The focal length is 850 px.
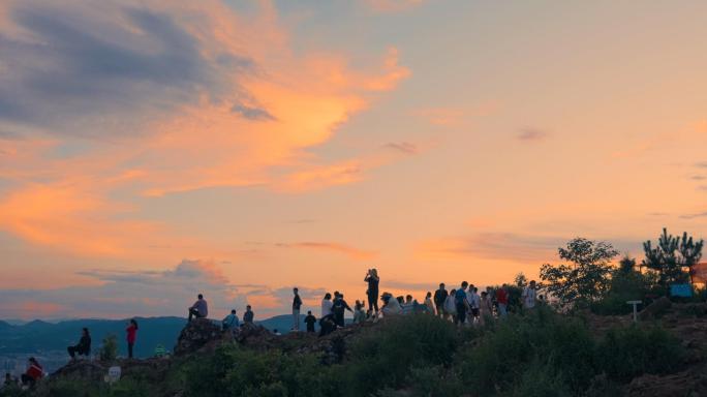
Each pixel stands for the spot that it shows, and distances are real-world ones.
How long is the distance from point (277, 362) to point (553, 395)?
14.1 metres

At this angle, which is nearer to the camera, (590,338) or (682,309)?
(590,338)

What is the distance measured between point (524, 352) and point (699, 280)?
129 feet

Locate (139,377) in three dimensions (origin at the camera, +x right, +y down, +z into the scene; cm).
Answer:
(-1006, 841, 4003)

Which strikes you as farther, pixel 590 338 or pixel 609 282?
pixel 609 282

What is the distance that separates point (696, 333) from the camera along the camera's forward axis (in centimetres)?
2828

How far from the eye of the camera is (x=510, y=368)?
25.9 m

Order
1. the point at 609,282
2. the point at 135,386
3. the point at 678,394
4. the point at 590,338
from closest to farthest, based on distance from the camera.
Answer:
the point at 678,394
the point at 590,338
the point at 135,386
the point at 609,282

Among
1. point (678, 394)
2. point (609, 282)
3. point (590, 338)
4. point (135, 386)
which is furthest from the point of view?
point (609, 282)

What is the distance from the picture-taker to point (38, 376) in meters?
40.8

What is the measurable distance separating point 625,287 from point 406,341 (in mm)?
21567

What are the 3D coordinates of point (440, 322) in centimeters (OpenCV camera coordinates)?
(339, 480, 3312)

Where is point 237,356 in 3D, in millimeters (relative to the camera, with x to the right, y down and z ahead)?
(-4592, 6224, 33688)

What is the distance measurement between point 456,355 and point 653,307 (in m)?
10.7

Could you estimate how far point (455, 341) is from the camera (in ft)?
107

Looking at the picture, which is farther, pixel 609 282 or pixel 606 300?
pixel 609 282

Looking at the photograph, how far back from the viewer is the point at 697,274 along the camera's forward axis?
60969mm

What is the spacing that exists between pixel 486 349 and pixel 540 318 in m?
2.43

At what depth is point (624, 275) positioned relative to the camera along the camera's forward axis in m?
54.2

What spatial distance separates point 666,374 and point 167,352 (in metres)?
29.2

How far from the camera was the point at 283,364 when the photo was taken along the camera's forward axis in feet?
109

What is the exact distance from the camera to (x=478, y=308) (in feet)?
117

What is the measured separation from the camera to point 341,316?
1448 inches
